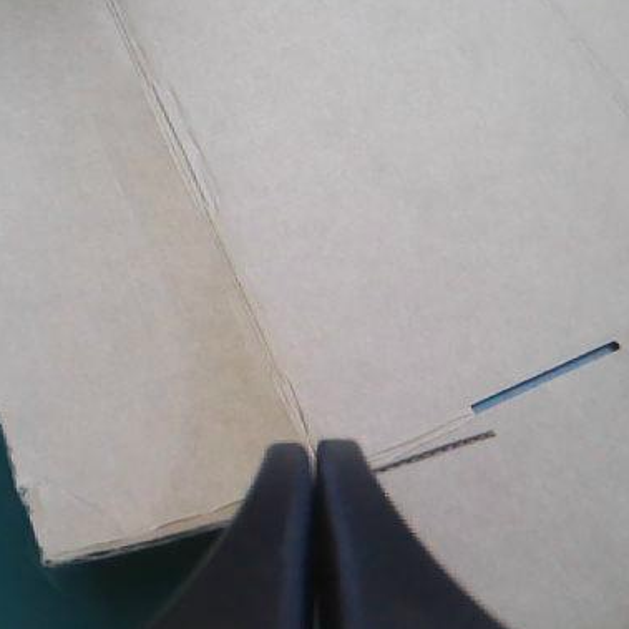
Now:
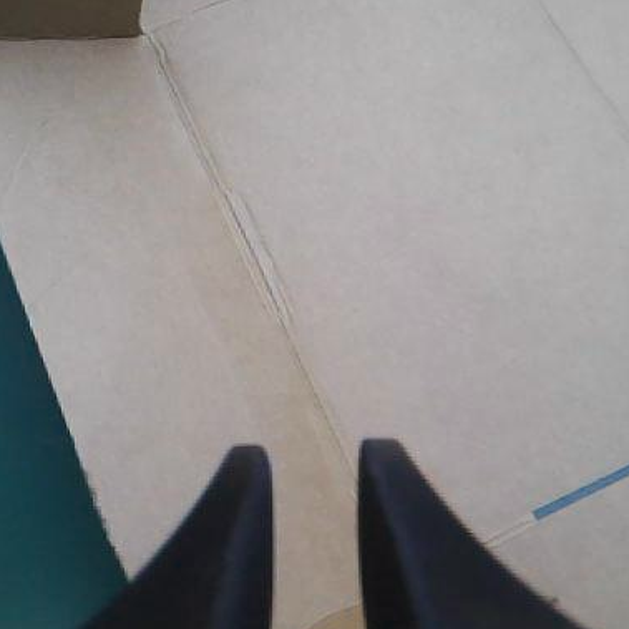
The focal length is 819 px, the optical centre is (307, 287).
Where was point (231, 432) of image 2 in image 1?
[141, 306]
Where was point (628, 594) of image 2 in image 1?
[573, 492]
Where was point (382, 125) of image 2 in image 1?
[323, 23]
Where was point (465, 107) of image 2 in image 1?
[410, 8]
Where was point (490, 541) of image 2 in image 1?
[425, 436]
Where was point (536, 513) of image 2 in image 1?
[475, 407]
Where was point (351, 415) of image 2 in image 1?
[278, 306]
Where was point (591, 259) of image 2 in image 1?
[537, 156]
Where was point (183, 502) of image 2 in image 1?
[80, 369]
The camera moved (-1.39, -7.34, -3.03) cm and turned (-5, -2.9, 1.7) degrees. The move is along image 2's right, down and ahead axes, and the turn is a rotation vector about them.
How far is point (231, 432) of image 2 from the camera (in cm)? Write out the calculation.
In image 1: (141, 306)
Lens distortion: small
Corrected for the turn = (141, 306) rotated by (5, 2.9, -1.7) degrees = (183, 239)
Disparity in y = 239 - 432 = -193 px
Pixels from centre = 239 - 287 = -48 px
Depth = (focal length × move down - pixels from centre × move ahead) / disparity = (819 × (-7.34) - (-48) × (-3.03)) / (-193) = (-6011.46 - 145.44) / (-193) = -6156.9 / (-193) = 31.9 cm
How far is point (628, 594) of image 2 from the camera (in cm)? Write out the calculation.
In image 1: (573, 492)
Lens distortion: small
Corrected for the turn = (573, 492) rotated by (5, 2.9, -1.7) degrees = (619, 412)
Disparity in y = 412 - 594 = -182 px
Pixels from centre = 412 - 287 = 125 px
Depth = (focal length × move down - pixels from centre × move ahead) / disparity = (819 × (-7.34) - 125 × (-3.03)) / (-182) = (-6011.46 - (-378.75)) / (-182) = -5632.71 / (-182) = 30.9 cm
